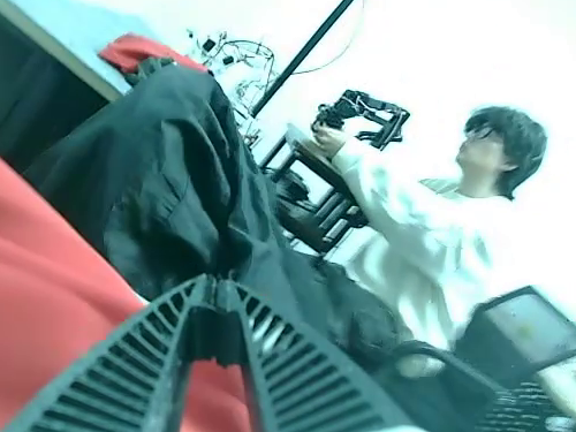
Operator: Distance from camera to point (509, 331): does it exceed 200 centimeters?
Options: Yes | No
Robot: No
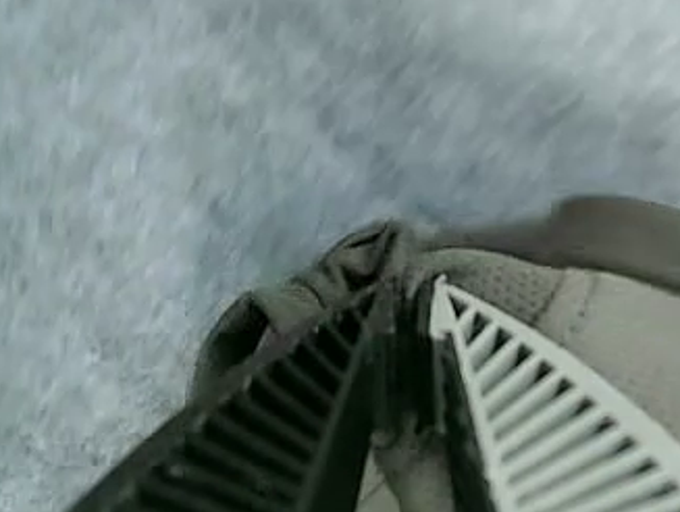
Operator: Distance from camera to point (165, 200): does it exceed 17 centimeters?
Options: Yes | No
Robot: Yes
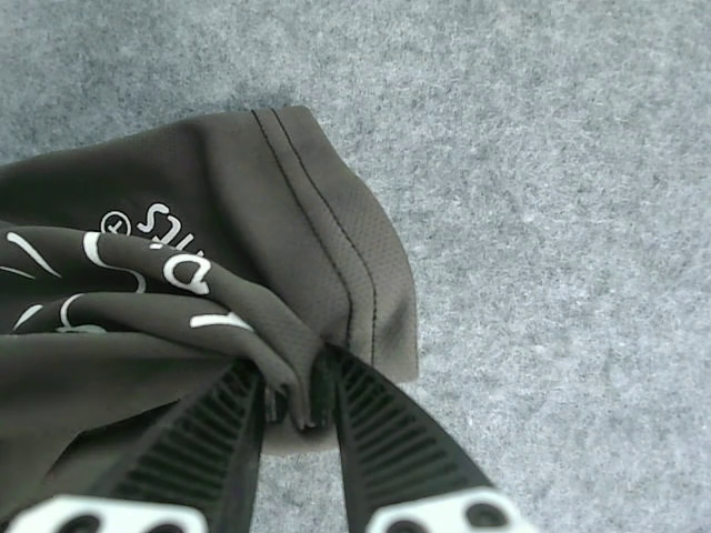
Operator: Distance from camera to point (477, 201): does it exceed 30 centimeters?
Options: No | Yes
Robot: No
